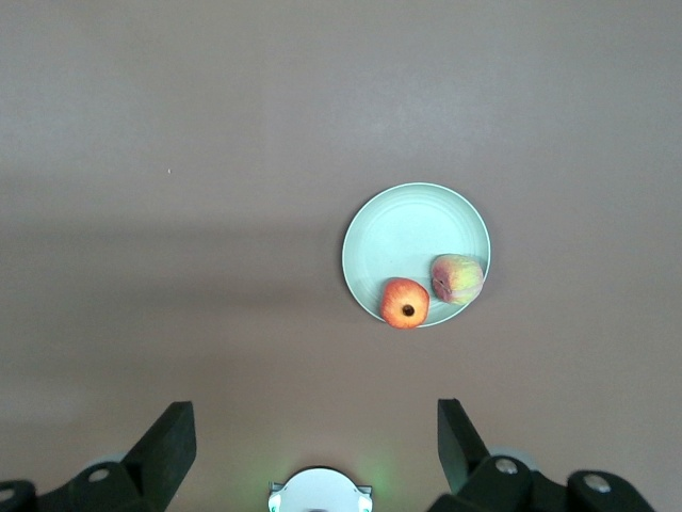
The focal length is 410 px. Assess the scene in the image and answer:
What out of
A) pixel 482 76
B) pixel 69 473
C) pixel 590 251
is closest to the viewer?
pixel 482 76

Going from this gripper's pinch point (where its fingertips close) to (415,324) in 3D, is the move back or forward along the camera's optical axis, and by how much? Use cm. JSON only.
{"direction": "forward", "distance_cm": 44.1}

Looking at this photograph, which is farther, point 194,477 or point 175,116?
point 194,477

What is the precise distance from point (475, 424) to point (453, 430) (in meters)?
0.66

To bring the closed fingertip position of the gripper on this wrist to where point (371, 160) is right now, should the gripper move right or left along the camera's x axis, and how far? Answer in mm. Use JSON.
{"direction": "right", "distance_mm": 53}

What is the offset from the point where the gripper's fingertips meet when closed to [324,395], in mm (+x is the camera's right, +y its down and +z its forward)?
(-21, 175, 539)

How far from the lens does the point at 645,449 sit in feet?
2.36

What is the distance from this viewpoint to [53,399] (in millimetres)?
709

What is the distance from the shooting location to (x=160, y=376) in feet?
2.29

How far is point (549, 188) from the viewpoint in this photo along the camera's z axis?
622 mm

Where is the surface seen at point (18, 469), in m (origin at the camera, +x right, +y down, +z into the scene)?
(-0.586, 0.382, 0.739)

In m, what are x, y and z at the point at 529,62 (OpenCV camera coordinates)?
(0.265, -0.279, 0.583)

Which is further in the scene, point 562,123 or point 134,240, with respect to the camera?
point 134,240

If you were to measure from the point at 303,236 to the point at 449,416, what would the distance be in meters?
0.52

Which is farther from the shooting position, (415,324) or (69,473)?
(69,473)

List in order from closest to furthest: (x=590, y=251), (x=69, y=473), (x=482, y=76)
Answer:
(x=482, y=76)
(x=590, y=251)
(x=69, y=473)

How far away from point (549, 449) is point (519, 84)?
0.61m

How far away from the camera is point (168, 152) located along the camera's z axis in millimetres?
617

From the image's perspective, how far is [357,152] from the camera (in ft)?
2.01

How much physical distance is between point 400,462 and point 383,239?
40.6cm

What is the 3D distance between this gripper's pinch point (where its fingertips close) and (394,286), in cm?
45.8

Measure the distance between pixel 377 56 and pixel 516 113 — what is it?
21.8cm

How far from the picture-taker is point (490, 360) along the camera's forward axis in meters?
0.69

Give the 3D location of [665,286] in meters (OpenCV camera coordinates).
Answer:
(0.516, 0.046, 0.654)

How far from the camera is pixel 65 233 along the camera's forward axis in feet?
2.12

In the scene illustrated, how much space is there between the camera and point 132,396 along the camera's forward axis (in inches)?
27.82

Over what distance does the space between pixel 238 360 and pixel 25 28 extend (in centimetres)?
57.8
